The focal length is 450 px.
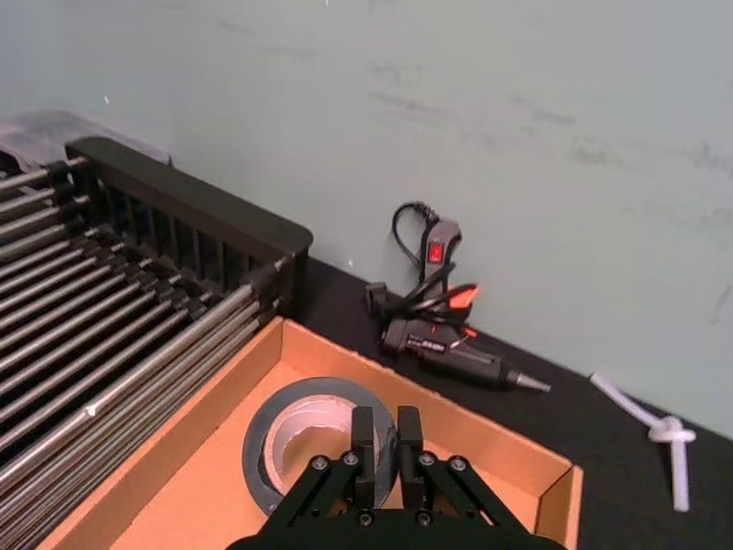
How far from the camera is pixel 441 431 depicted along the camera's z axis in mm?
278

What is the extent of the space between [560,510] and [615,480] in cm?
8.0

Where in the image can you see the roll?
(300, 440)

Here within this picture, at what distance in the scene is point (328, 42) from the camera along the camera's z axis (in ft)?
1.029

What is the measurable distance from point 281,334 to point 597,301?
0.728 ft

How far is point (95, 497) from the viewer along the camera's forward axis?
0.194m

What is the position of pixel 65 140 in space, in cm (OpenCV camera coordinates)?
(-28.8, -13.5, 42.4)

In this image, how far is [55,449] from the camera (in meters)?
0.174

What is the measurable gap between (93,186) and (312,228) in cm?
17.7

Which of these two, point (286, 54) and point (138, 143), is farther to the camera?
point (138, 143)

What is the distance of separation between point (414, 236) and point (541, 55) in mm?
153

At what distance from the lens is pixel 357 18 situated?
29.6 centimetres

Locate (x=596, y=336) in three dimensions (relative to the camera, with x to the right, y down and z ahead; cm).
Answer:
(16.8, 4.0, 33.3)

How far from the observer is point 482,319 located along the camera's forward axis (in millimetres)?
372

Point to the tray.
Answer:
[201,494]

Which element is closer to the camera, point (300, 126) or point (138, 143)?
point (300, 126)

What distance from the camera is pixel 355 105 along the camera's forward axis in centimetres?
32.7

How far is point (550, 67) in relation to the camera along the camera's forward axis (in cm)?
25.8
